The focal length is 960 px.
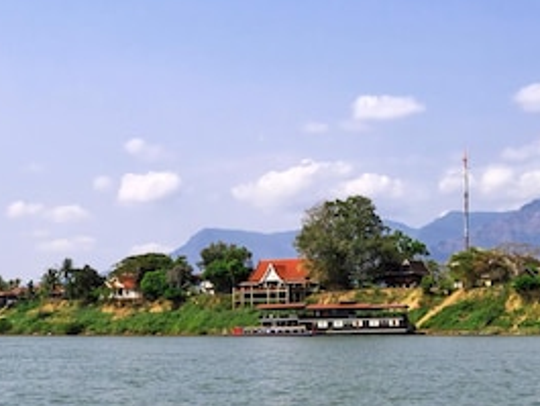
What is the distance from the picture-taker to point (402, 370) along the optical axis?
5758cm

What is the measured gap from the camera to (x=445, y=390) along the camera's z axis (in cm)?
4167

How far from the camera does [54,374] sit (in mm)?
60281

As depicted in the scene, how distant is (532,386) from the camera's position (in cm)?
4231

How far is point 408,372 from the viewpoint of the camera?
55546 mm

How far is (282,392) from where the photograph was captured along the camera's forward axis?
43.7m

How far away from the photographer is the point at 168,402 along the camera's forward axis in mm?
38965

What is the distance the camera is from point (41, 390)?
4690 cm
